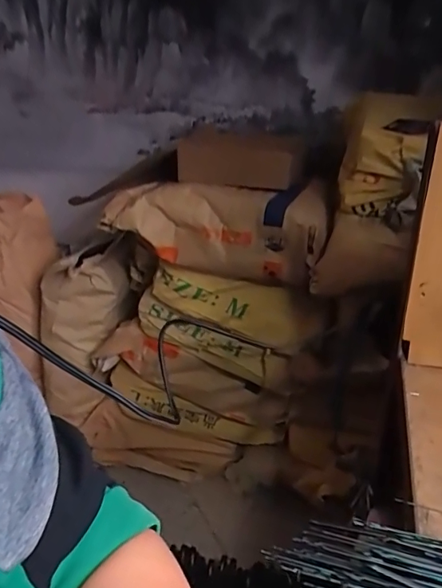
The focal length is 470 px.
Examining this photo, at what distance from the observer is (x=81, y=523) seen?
0.273 metres

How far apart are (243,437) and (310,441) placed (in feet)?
0.649

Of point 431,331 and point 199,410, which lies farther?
point 199,410

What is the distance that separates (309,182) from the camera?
4.135 feet

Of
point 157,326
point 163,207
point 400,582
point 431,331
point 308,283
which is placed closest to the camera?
point 400,582

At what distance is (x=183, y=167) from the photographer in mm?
1577

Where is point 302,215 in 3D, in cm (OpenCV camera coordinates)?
(17.3, -16.6, 100.2)

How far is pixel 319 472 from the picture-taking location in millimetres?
1262

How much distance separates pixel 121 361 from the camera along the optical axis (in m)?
1.436

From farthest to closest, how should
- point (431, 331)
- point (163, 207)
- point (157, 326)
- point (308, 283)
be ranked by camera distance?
1. point (157, 326)
2. point (163, 207)
3. point (308, 283)
4. point (431, 331)

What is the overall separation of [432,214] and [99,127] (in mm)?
1402

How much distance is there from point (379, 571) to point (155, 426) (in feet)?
3.971

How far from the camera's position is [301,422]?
1330 millimetres

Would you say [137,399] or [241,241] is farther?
[137,399]

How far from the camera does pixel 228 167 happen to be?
1389 millimetres

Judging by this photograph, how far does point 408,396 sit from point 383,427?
0.686m

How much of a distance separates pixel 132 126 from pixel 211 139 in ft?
1.038

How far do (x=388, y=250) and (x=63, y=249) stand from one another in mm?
1360

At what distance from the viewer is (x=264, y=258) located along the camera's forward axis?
1.078 metres

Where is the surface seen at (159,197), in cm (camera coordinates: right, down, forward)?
(-14.7, -22.9, 112.7)

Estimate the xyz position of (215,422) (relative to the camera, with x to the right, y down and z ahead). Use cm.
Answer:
(-1.5, 38.3, 140.7)

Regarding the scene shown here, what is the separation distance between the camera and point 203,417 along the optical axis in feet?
4.627

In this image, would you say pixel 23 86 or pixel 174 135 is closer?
pixel 174 135
